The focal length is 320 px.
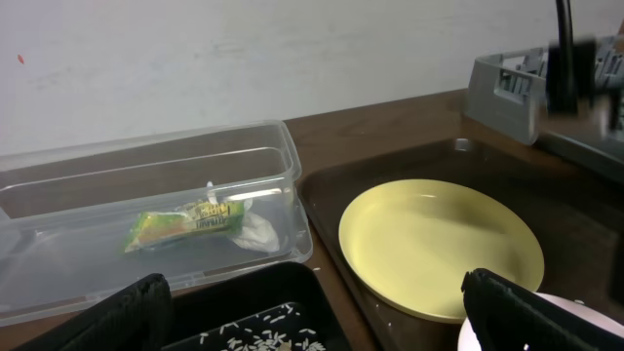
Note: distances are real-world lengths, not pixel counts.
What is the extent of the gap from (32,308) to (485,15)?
0.844 m

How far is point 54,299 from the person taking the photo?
287 mm

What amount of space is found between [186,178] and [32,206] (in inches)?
6.52

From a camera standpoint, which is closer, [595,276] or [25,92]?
[595,276]

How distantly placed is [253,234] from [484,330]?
9.90 inches

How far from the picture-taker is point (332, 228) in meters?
0.350

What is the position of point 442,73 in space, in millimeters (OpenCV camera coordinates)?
(278, -223, 687)

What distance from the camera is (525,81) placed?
0.471 metres

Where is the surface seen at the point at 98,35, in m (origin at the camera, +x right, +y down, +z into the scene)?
(-0.322, -0.209, 0.467)

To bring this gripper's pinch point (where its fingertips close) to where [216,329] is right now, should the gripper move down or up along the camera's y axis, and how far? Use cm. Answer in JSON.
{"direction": "down", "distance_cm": 9.1}

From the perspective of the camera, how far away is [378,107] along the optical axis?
652 millimetres

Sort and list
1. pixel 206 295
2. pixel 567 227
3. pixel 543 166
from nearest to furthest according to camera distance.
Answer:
pixel 206 295, pixel 567 227, pixel 543 166

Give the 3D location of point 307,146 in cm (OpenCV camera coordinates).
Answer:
(-1.1, -4.8, 52.3)

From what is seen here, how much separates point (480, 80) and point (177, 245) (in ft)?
1.771

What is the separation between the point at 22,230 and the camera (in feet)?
1.143

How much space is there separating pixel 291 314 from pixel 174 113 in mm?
431

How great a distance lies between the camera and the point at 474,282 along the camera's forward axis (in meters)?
0.086

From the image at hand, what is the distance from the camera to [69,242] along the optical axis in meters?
0.351

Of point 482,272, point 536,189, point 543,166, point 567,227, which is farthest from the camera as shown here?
point 543,166

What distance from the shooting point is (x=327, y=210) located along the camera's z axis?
1.235 ft

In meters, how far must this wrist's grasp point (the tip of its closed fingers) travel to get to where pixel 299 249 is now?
0.231

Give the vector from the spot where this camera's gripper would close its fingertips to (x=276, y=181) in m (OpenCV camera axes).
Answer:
(-0.031, -0.029, 0.171)

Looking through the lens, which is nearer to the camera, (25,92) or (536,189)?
(536,189)

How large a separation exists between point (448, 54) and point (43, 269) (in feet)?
2.466

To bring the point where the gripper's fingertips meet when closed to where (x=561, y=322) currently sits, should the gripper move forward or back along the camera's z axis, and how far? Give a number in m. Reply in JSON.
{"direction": "back", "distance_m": 0.034}

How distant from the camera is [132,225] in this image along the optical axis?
34.6 centimetres

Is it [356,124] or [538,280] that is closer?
[538,280]
